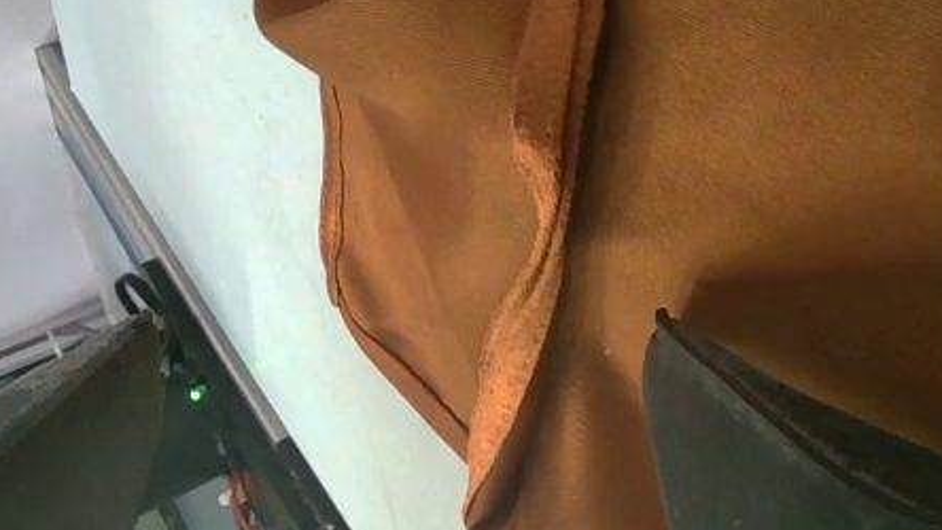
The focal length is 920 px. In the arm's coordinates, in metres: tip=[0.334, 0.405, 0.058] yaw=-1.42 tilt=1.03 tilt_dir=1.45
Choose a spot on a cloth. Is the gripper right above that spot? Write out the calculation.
Cloth: pixel (788, 11)
Where the gripper would land: (565, 258)
Gap right in the picture ≈ 0.027 m
Gap up in the picture ≈ 0.056 m
Picture right, in the arm's axes = (cos(yaw), sin(yaw)) = (cos(-1.42), sin(-1.42)) = (0.150, -0.989)
Picture up, in the arm's axes = (-sin(yaw), cos(yaw)) = (0.989, 0.150)
Move = gap right * picture right + gap up * picture up = 0.027 * (0.150, -0.989) + 0.056 * (0.989, 0.150) = (0.059, -0.018) m
Target = tip + move = (0.334, 0.405) + (0.059, -0.018) = (0.393, 0.387) m
Length of the move = sqrt(0.059^2 + (-0.018)^2) = 0.062 m
Lined up (within 0.02 m)? 0.062 >= 0.02, so no
